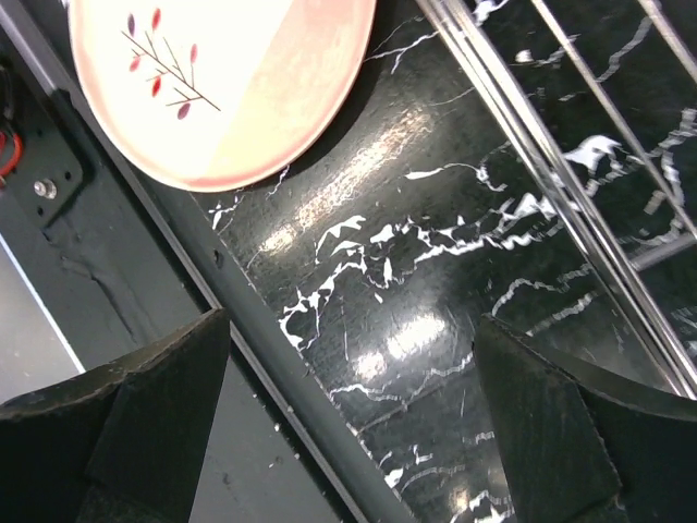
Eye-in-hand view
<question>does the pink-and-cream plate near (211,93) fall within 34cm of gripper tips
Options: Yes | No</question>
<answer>Yes</answer>
